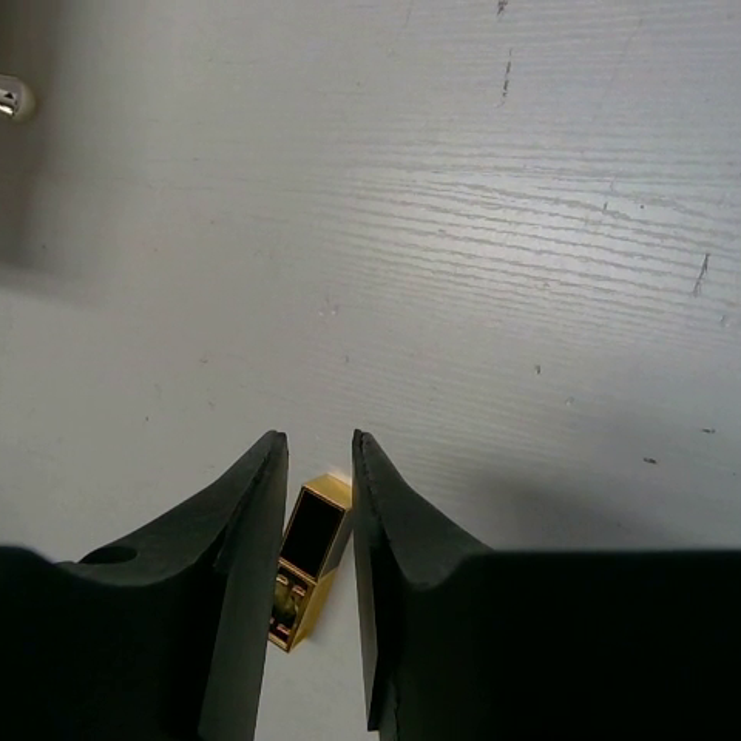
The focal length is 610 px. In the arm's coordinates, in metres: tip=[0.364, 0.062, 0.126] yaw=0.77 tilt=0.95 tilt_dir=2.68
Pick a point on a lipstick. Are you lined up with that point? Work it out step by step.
Lipstick: at (309, 544)
Going straight down, the gripper lands at: (443, 416)
Gap right in the picture ≈ -0.052 m
Gap up in the picture ≈ -0.055 m
Picture right, in the arm's axes = (cos(yaw), sin(yaw)) = (cos(0.77), sin(0.77)) = (0.718, 0.696)
Picture up, in the arm's axes = (-sin(yaw), cos(yaw)) = (-0.696, 0.718)
Move = gap right × picture right + gap up × picture up = -0.052 × (0.718, 0.696) + (-0.055) × (-0.696, 0.718) = (0.001, -0.076) m
Target = tip + move = (0.364, 0.062) + (0.001, -0.076) = (0.365, -0.014) m
Length of the move = √(0.001² + (-0.076)²) = 0.076 m
Lined up (within 0.02 m)? 0.076 ≥ 0.02, so no
